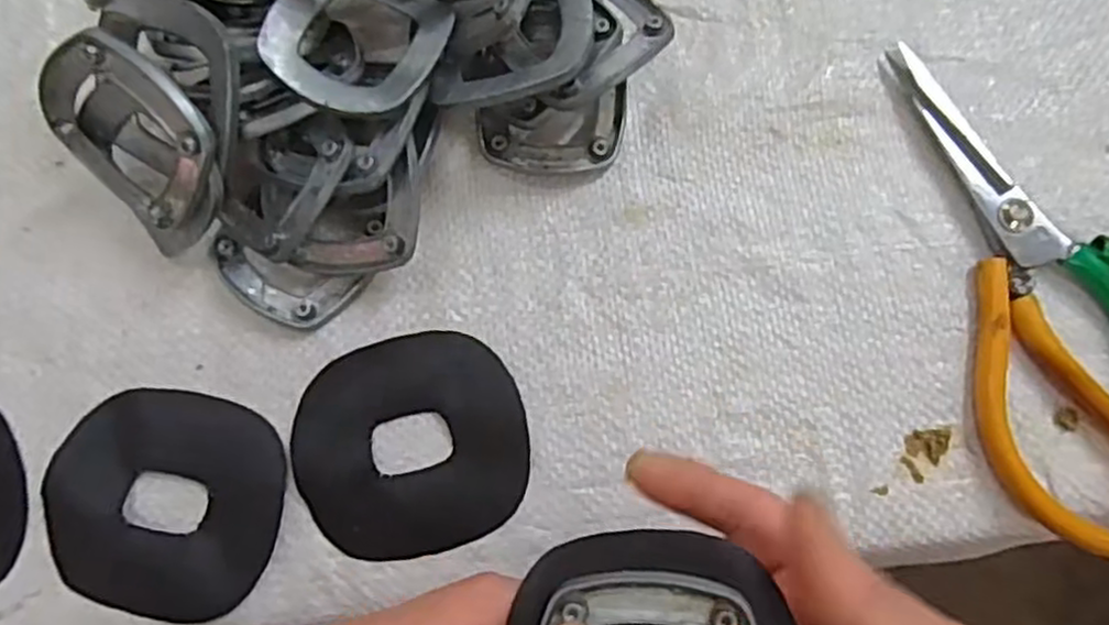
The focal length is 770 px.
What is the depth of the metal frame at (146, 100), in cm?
26.6
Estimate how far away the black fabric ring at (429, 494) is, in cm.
27.8
